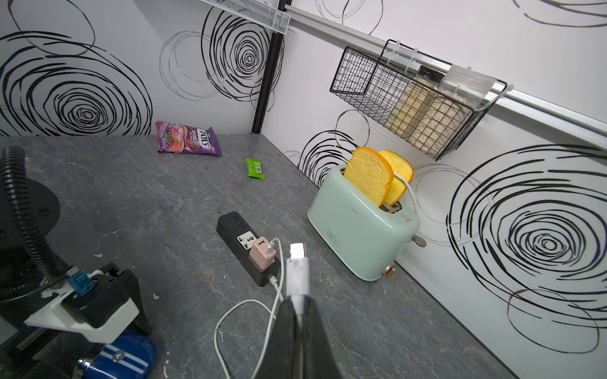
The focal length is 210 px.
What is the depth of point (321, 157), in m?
0.75
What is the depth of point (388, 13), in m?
0.53
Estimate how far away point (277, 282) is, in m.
0.41
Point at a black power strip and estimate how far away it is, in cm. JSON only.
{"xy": [239, 236], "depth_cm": 43.2}
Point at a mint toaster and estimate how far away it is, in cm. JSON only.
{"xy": [365, 233], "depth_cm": 43.9}
